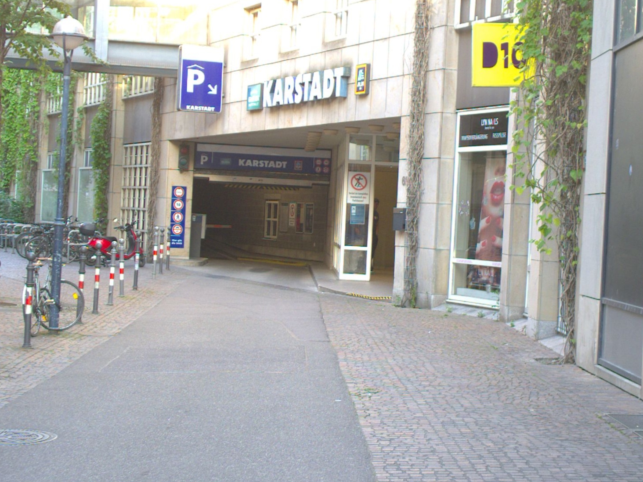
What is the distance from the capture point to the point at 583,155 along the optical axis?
52.5ft

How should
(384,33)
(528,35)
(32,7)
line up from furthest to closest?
(384,33)
(32,7)
(528,35)

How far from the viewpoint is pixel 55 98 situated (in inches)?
2116

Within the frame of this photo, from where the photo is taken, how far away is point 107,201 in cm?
4406

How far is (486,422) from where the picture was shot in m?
11.2

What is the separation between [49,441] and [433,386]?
4.54 meters

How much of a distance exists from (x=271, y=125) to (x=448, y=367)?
17.9 m

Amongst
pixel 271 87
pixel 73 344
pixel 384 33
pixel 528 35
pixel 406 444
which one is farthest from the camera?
pixel 271 87

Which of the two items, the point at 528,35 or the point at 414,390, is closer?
the point at 414,390

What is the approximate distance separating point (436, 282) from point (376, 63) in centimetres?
489

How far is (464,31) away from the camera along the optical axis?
81.3 ft

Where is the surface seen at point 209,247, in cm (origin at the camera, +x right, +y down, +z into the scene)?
(-314, 19, 4218)

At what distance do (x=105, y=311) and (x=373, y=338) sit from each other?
5.62 meters

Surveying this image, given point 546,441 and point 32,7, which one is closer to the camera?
point 546,441

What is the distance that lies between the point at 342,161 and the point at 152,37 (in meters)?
6.43

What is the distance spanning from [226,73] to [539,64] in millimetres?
16339

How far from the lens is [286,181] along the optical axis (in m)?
39.6

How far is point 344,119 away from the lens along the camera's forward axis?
29059 mm

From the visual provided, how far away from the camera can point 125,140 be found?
44.4 m

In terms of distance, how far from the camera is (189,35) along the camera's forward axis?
36339 mm

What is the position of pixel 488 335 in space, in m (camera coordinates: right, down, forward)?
(2.21, 1.24, 20.03)

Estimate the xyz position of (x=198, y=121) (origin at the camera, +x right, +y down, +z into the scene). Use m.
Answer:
(-3.10, -2.99, 37.77)

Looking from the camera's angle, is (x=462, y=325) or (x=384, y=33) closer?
(x=462, y=325)
